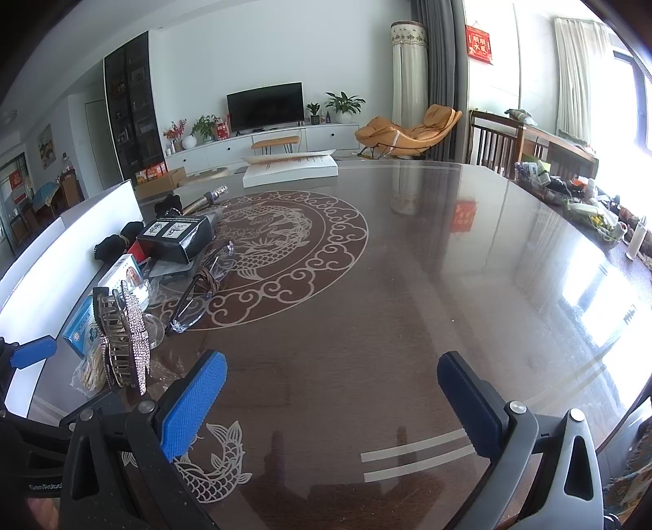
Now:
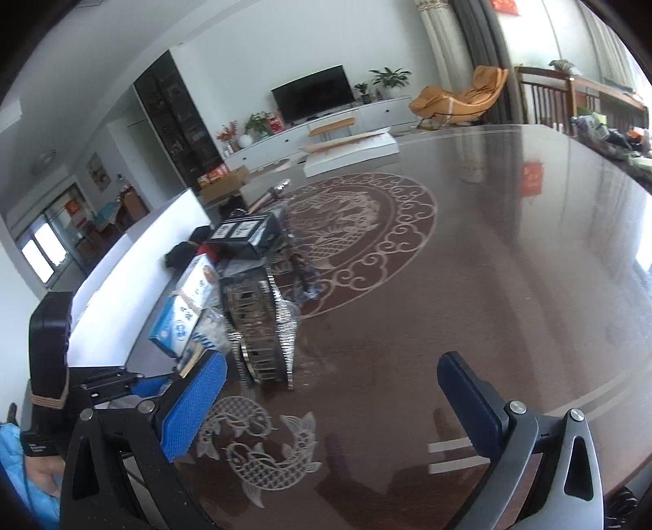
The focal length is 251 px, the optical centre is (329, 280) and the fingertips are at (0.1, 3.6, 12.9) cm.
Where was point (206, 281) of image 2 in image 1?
[127, 283]
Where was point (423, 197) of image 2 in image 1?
[355, 221]
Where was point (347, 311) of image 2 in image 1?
[273, 323]
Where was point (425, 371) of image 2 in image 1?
[351, 385]
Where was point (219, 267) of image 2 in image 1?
[146, 267]
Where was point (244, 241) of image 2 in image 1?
[175, 242]
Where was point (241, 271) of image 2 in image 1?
[168, 273]
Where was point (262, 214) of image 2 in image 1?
[196, 218]
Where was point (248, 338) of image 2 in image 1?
[168, 343]
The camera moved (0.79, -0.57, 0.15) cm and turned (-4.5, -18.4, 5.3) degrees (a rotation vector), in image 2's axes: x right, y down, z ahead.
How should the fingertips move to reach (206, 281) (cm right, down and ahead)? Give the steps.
Same point in image 1: (127, 283)
Lens distortion: too large to triangulate
Estimated depth ≈ 30.8 cm
Right of the camera ≈ -16.5 cm
Down from the camera ≈ 0.2 cm
From the fingertips = (right, down, depth) - fingertips = (-16.5, 0.2, 30.8) - (0.1, 3.6, 12.9) = (-16.6, -3.4, 17.9) cm
Between the fingers? no
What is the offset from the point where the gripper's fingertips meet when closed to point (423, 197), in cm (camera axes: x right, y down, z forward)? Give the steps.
Same point in image 1: (355, 221)
Lens distortion: too large to triangulate
Estimated depth ≈ 30.4 cm
Right of the camera ≈ 12.4 cm
Down from the camera ≈ -10.9 cm
From the fingertips = (right, down, depth) - fingertips = (12.4, -10.9, 30.4) - (0.1, 3.6, 12.9) = (12.3, -14.5, 17.5) cm
Between the fingers? no
